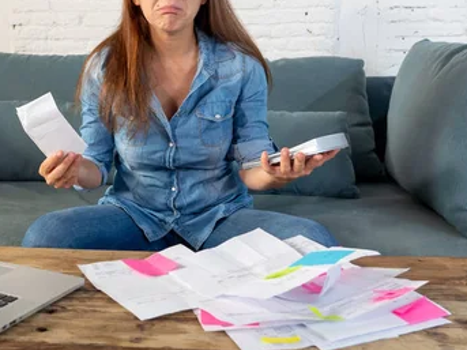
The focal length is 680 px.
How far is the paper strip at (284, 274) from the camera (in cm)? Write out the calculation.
Edge pixels: (265, 279), (299, 267)
Physical span ≈ 5.3 cm
Span in pixels = √((299 − 265)² + (279 − 267)²) = 36 px
Distance = focal length × physical span / span in pixels = 680 × 5.3 / 36 = 100.1 cm
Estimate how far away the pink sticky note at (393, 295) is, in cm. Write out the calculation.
Edge pixels: (372, 298), (413, 291)
Physical span ≈ 5.9 cm
Span in pixels = √((413 − 372)² + (298 − 291)²) = 42 px
Distance = focal length × physical span / span in pixels = 680 × 5.9 / 42 = 95.5 cm
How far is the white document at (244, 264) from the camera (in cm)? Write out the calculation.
Edge pixels: (183, 286), (281, 241)
Physical span ≈ 17.5 cm
Span in pixels = √((281 − 183)² + (286 − 241)²) = 108 px
Distance = focal length × physical span / span in pixels = 680 × 17.5 / 108 = 110.2 cm
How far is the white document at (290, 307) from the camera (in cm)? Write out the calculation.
Edge pixels: (213, 315), (408, 269)
Physical span ≈ 28.4 cm
Span in pixels = √((408 − 213)² + (315 − 269)²) = 200 px
Distance = focal length × physical span / span in pixels = 680 × 28.4 / 200 = 96.6 cm
